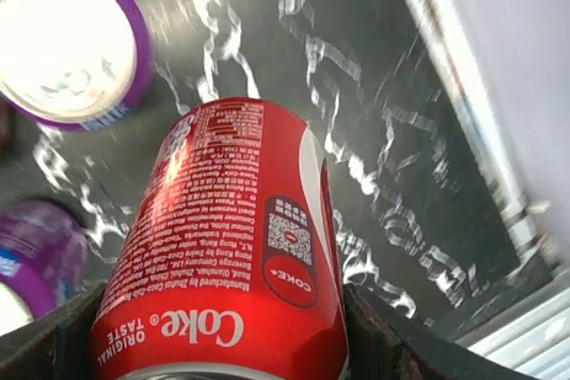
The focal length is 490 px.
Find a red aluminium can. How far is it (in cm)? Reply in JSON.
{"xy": [219, 335], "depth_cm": 9.7}
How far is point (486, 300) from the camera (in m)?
0.399
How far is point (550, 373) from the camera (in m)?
0.429
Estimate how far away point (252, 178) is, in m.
0.132
